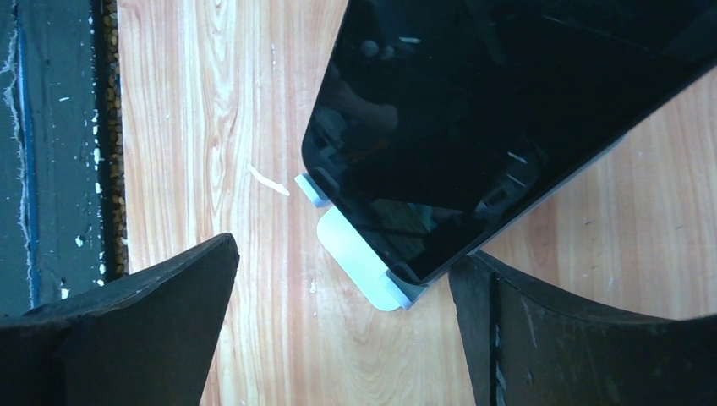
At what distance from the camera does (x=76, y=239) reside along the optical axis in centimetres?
26.4

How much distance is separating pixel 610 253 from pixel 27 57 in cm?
40.5

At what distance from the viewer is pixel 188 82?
239 millimetres

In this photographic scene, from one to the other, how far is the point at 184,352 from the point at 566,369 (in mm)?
97

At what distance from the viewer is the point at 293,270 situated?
223 millimetres

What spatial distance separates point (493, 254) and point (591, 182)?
0.06 m

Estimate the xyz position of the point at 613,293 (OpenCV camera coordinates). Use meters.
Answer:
(0.130, 0.046, 0.181)

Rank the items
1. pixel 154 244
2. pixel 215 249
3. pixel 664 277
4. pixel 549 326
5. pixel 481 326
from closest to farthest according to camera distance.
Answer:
pixel 549 326 → pixel 481 326 → pixel 215 249 → pixel 664 277 → pixel 154 244

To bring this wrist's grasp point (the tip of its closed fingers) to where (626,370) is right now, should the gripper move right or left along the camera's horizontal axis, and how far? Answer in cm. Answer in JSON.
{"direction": "right", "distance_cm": 4.5}

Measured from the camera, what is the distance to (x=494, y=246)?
194 millimetres

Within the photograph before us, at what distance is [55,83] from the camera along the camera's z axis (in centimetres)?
26.5

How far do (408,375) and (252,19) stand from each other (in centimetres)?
23.6

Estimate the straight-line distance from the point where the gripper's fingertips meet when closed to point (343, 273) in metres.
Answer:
0.07

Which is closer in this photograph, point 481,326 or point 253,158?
point 481,326

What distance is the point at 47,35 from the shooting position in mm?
265

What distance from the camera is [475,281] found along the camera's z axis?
4.41 inches

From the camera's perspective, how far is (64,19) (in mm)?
262

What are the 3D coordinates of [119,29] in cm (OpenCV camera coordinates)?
(-16.5, -12.1, 25.2)

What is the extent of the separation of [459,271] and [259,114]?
159mm

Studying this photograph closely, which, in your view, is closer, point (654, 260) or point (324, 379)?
point (654, 260)

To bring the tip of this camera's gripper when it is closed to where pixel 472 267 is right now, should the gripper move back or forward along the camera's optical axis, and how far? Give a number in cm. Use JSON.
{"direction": "back", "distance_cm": 3.5}

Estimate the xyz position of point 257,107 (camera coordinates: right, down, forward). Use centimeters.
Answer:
(-6.1, -5.8, 22.7)

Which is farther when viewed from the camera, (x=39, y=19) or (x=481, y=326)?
(x=39, y=19)

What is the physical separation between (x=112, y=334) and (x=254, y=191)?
15.9 cm

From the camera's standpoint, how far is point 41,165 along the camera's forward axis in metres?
0.27

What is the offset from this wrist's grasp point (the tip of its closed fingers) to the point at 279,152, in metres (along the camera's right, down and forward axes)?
(-0.041, -0.048, 0.075)

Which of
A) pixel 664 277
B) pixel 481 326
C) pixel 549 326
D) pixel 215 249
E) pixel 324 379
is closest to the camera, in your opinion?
pixel 549 326
